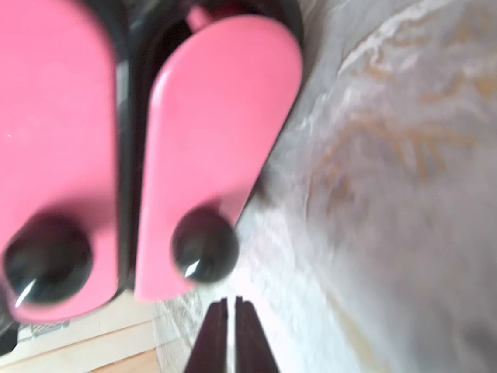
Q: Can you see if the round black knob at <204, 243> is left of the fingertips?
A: yep
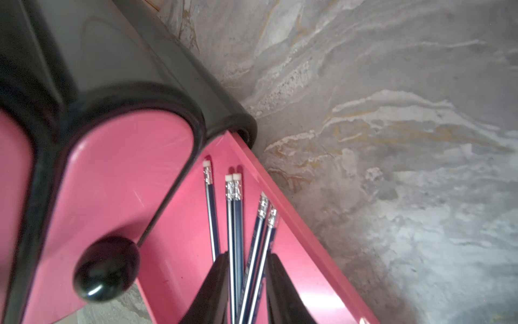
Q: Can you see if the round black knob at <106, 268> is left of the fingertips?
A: yep
